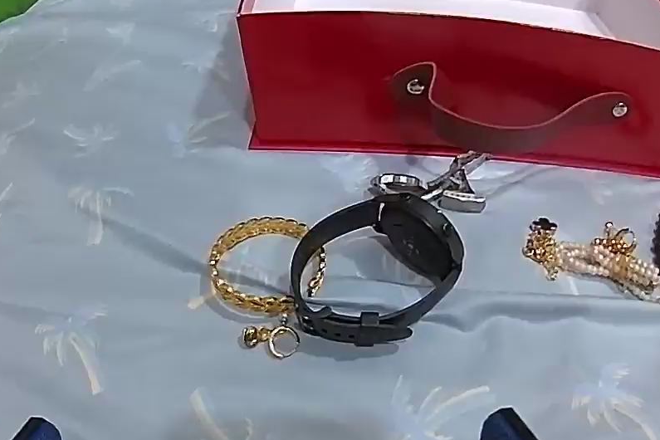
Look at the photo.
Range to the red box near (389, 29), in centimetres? 24 centimetres
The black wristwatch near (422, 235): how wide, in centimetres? 8 centimetres
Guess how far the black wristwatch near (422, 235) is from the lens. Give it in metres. 0.22 metres
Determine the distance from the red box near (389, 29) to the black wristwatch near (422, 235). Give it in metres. 0.11 metres
